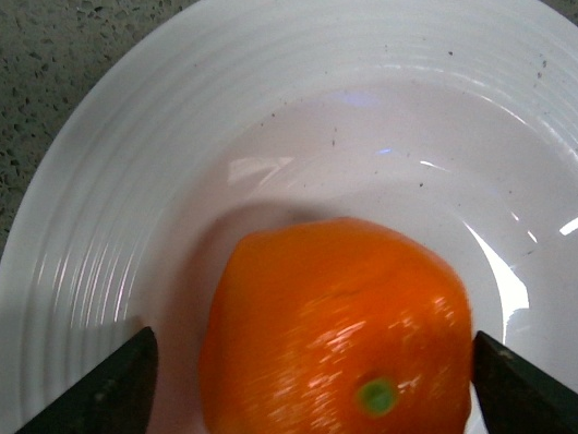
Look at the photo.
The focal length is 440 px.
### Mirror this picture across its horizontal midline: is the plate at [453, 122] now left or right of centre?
right

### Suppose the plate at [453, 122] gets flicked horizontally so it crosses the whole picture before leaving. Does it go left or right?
left

